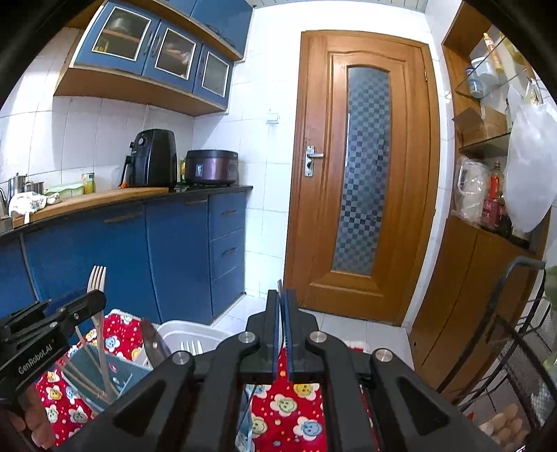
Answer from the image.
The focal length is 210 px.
What is the distance between the camera and the spot at 255,269 (cm)? Tell me briefly. -> Somewhere near 148.4 centimeters.
Give me the range from the camera to the spot at 103,203. Answer in cm. Tell me briefly. -> Somewhere near 45.4 centimeters.
Report the point-to-point distance between the spot at 315,359 and the spot at 97,217. Answer in cm. Tell me briefly. -> About 67.6 centimeters.
How far off is the spot at 315,359 from whoever took this picture (cm)? Tell me briefly. -> The depth is 7.0 centimeters.
Of the spot at 250,231 and the spot at 356,240, which one is farther from the camera? Tell me briefly. -> I think the spot at 250,231.
